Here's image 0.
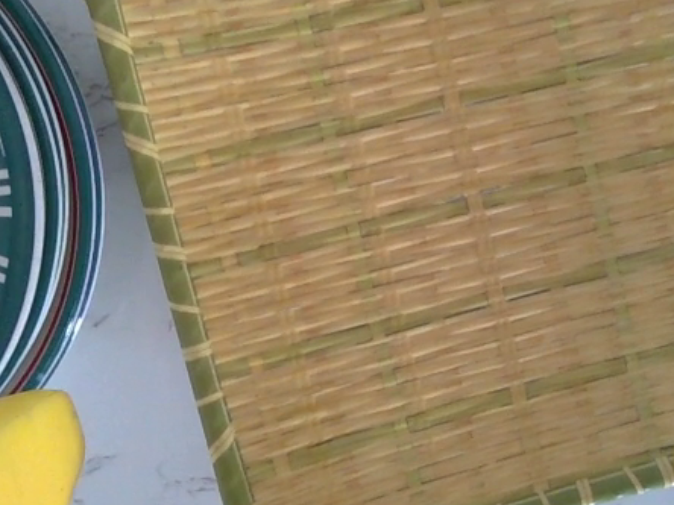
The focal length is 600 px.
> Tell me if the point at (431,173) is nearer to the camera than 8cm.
no
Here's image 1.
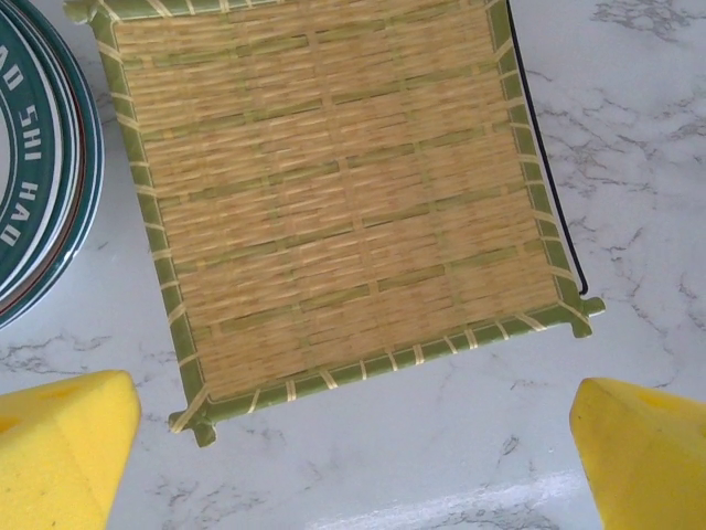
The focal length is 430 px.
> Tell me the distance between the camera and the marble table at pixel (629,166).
27.1cm
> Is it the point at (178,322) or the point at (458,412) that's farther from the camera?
the point at (458,412)
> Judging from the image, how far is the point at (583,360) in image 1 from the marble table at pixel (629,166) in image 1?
12.6cm
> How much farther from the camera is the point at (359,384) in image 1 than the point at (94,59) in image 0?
4.1cm
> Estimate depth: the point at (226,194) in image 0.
19.3cm
